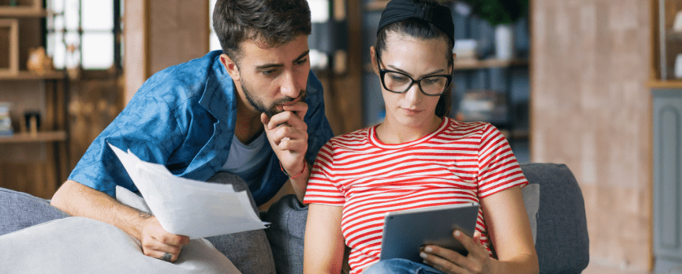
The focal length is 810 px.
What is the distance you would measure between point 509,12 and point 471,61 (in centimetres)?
45

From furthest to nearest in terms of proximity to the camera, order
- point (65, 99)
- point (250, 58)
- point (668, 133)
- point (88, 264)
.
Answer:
1. point (65, 99)
2. point (668, 133)
3. point (250, 58)
4. point (88, 264)

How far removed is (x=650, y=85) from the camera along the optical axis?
4073mm

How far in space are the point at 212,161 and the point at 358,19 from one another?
5441 mm

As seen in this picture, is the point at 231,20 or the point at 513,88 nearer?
the point at 231,20

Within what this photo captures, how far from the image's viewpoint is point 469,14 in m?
5.32

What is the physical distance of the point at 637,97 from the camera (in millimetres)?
4223

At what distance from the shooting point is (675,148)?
406 cm

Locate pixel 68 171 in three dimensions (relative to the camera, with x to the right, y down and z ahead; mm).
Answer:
(-2167, 276, 6621)

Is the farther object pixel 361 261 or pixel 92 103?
pixel 92 103

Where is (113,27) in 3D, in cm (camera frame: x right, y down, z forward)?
(-188, -91, 688)

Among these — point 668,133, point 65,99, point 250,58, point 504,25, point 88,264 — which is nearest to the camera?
point 88,264

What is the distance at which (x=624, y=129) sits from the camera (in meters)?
4.30

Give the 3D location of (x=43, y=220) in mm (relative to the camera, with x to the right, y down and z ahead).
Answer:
(-582, 164, 1635)

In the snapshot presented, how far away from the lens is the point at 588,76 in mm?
4465

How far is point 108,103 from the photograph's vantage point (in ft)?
21.8

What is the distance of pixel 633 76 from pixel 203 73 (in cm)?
301

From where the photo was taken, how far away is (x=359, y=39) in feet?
23.1

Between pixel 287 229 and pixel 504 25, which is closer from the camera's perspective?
pixel 287 229

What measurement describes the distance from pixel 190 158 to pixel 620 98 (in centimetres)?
309

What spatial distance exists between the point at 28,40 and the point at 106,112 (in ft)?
2.65

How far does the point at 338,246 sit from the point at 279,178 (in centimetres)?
34

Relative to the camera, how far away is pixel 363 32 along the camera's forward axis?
6982 millimetres
